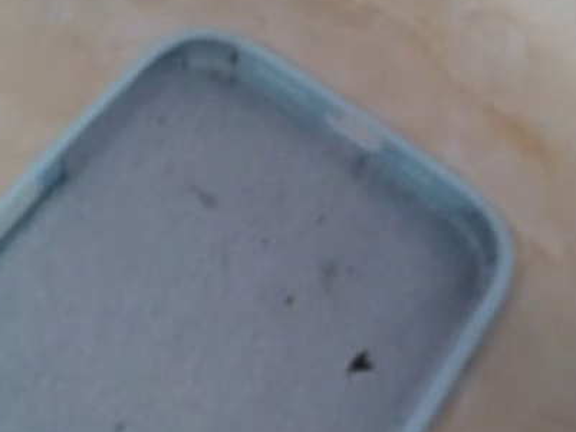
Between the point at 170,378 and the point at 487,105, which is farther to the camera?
the point at 487,105

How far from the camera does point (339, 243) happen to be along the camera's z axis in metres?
0.131

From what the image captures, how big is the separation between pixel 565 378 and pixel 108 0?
117mm

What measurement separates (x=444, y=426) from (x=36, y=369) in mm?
69

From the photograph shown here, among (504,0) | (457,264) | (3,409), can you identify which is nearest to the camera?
(3,409)

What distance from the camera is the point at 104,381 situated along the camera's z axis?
116 millimetres

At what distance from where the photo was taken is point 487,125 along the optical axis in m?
0.146

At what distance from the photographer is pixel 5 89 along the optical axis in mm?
136

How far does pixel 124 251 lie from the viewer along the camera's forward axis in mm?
125

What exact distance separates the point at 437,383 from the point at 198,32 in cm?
8.3

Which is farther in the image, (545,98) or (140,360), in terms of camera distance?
(545,98)

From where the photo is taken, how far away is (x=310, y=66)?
0.146 m

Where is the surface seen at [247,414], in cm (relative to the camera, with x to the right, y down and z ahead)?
(-0.7, 3.2, 11.6)

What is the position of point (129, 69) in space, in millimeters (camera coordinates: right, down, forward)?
(-31, -29, 141)

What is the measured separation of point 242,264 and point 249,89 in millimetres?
36

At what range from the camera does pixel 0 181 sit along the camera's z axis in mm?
128

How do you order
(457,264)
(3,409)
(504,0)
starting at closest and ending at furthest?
1. (3,409)
2. (457,264)
3. (504,0)

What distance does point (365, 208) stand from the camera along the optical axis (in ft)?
0.441

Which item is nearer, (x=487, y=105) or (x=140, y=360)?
(x=140, y=360)

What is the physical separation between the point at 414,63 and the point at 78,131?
0.069 metres

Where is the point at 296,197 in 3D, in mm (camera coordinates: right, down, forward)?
(2, -3, 134)

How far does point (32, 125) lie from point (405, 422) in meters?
0.087

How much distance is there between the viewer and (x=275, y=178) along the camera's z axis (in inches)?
5.31
